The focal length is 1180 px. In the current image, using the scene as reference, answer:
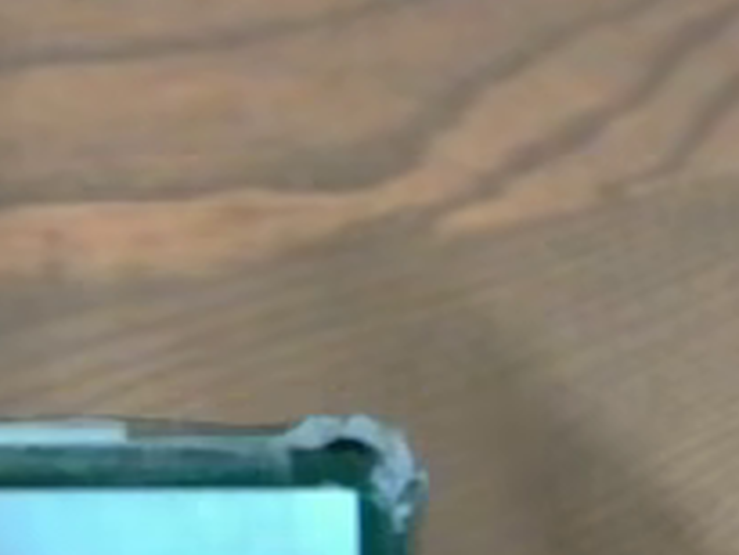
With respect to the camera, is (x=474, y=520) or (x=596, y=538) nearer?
(x=474, y=520)

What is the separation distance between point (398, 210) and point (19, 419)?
10.6cm

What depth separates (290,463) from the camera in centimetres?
6.4

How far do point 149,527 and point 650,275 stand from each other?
0.957 ft

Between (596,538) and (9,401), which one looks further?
(596,538)

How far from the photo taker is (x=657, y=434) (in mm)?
331

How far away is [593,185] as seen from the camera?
32.9 centimetres

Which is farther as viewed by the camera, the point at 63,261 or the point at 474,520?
the point at 474,520

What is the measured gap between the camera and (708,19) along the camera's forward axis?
0.378 m

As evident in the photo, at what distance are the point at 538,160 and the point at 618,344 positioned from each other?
0.053 m

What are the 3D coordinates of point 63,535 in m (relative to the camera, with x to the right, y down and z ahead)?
(-0.016, 0.014, 0.060)

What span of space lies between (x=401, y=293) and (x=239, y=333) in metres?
0.048

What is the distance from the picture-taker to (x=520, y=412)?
296 mm

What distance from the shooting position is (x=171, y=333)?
0.229 meters

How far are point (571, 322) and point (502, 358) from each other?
2.8 cm

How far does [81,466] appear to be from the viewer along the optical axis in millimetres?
61

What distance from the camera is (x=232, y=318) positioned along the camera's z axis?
0.240 meters

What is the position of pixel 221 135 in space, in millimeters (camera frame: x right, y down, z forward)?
(-31, -30, 245)

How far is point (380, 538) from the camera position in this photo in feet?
0.212

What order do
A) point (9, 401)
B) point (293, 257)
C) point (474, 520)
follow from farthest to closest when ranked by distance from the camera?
point (474, 520)
point (293, 257)
point (9, 401)

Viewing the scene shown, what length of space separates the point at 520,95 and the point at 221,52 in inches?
3.68

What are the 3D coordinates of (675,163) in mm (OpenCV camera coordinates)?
(82, -31, 356)

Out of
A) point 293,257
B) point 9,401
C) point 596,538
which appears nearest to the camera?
point 9,401
